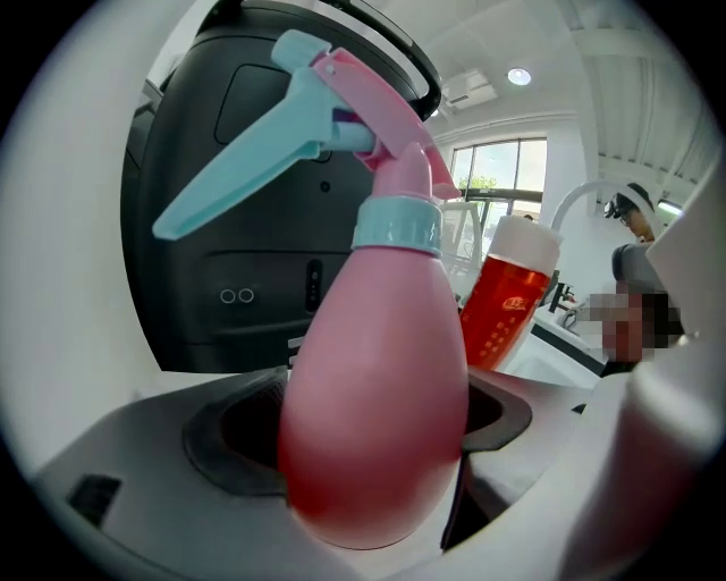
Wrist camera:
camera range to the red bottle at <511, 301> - 0.11 meters
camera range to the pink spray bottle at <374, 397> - 0.04 meters
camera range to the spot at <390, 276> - 0.05 meters
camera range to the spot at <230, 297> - 0.21 meters
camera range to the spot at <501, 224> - 0.11 meters
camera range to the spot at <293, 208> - 0.22 meters
